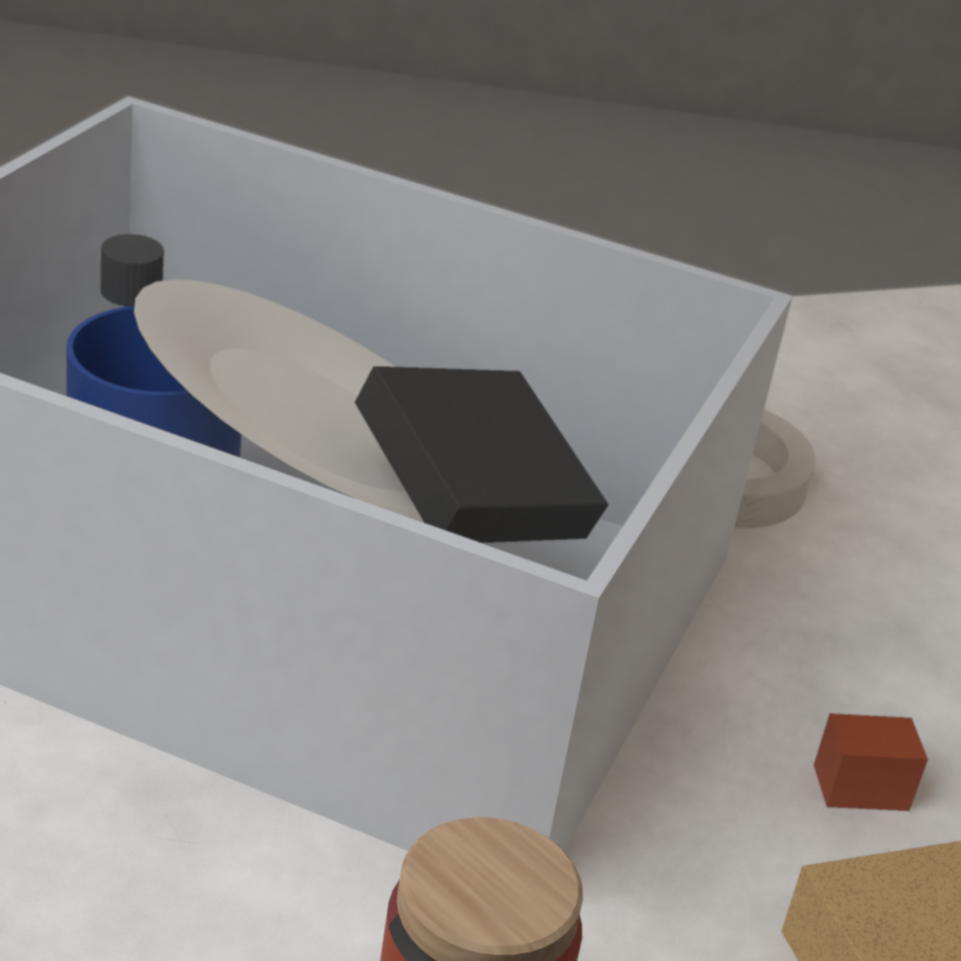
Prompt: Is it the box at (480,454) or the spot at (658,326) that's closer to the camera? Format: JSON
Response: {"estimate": "box at (480,454)"}

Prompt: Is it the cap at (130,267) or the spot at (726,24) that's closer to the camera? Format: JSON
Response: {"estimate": "cap at (130,267)"}

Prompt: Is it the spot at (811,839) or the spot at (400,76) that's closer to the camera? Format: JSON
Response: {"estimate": "spot at (811,839)"}

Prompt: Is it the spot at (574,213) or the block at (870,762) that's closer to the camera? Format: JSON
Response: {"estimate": "block at (870,762)"}

